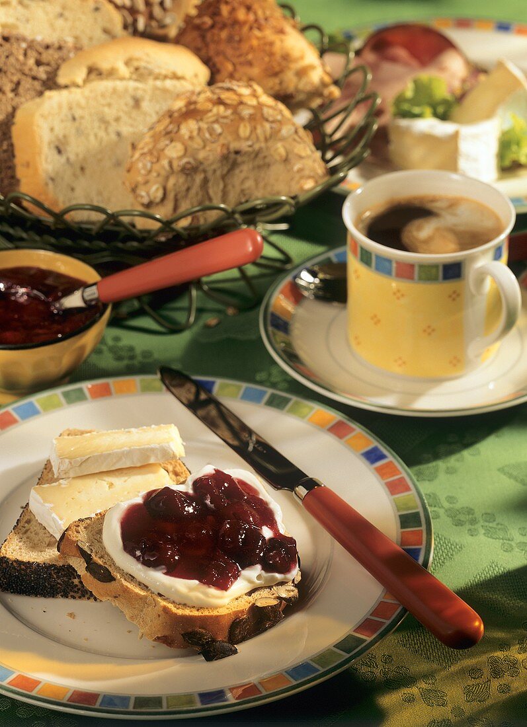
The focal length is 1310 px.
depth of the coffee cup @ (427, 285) 63.2 cm.
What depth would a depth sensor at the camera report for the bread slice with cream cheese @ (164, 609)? 51.2 cm.
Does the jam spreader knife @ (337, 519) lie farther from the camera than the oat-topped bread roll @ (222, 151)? No.
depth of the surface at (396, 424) 65.1 cm.
